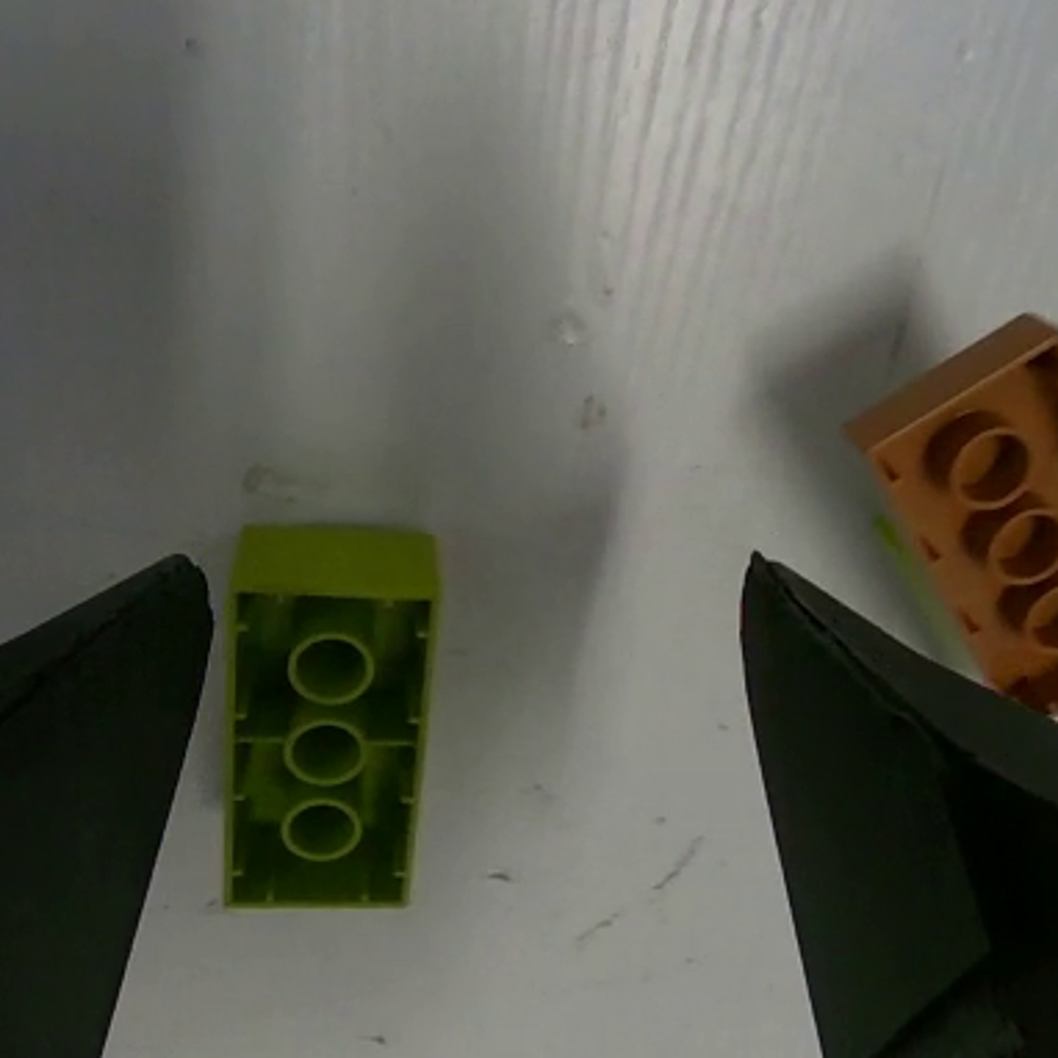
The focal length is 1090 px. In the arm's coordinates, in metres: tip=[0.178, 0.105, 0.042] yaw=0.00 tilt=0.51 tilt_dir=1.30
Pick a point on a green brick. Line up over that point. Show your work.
Green brick: pixel (330, 624)
Where the gripper would land: (450, 477)
Gap right in the picture ≈ -0.021 m
Gap up in the picture ≈ -0.015 m
Picture right, in the arm's axes = (cos(yaw), sin(yaw)) = (cos(0.00), sin(0.00)) = (1.000, 0.000)
Picture up, in the arm's axes = (-sin(yaw), cos(yaw)) = (0.000, 1.000)
Move = gap right * picture right + gap up * picture up = -0.021 * (1.000, 0.000) + (-0.015) * (0.000, 1.000) = (-0.021, -0.015) m
New position = tip + move = (0.178, 0.105) + (-0.021, -0.015) = (0.157, 0.090) m
Distance to move = sqrt((-0.021)^2 + (-0.015)^2) = 0.026 m
Lined up to begin with (within 0.02 m)? 0.026 >= 0.02, so no
